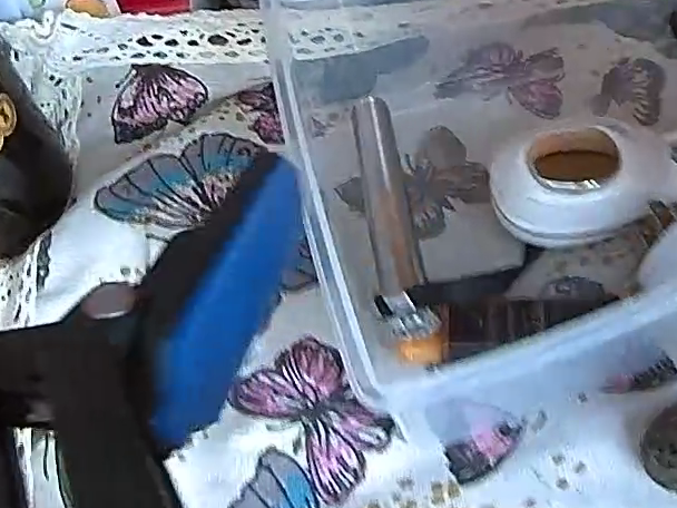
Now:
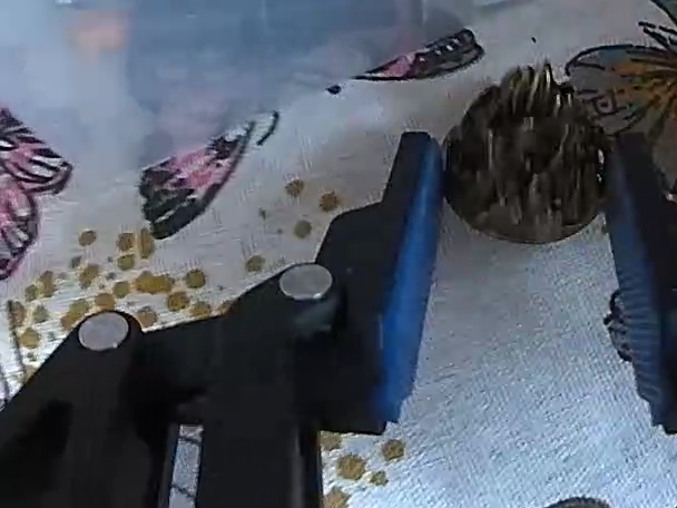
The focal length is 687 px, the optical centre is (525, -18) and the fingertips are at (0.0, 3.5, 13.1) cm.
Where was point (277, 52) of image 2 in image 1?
[545, 377]
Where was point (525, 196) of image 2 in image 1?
out of view
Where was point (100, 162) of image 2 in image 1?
[417, 436]
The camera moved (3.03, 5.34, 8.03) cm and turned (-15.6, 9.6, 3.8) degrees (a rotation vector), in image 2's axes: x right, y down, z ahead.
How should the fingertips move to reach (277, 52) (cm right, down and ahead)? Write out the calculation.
Same point in image 1: (545, 377)
Lens distortion: too large to triangulate
Depth ≈ 12.0 cm
Right of the camera ≈ -4.6 cm
Down from the camera ≈ 1.3 cm
Offset = (right, down, depth) - fingertips = (-4.6, 1.3, 12.0) - (0.0, 3.5, 13.1) = (-4.6, -2.2, -1.1) cm
Between the fingers? no
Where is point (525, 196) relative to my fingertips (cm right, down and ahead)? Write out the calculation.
Same point in image 1: out of view, so can't triangulate
Depth ≈ 12.3 cm
Right of the camera ≈ 0.0 cm
Down from the camera ≈ 4.0 cm
Offset = (right, down, depth) - fingertips = (0.0, 4.0, 12.3) - (0.0, 3.5, 13.1) = (0.0, 0.5, -0.8) cm
Between the fingers? yes
